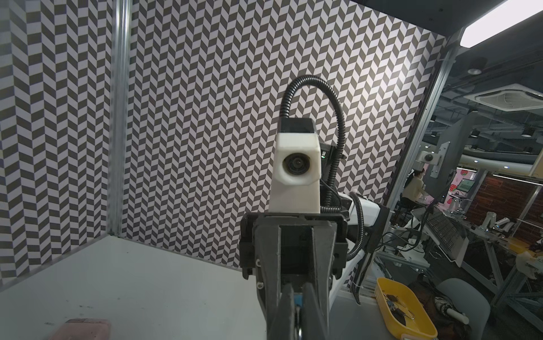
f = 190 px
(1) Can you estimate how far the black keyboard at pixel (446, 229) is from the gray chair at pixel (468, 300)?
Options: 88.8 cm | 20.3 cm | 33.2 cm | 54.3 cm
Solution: 54.3 cm
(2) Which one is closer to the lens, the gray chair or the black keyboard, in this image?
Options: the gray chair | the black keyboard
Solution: the black keyboard
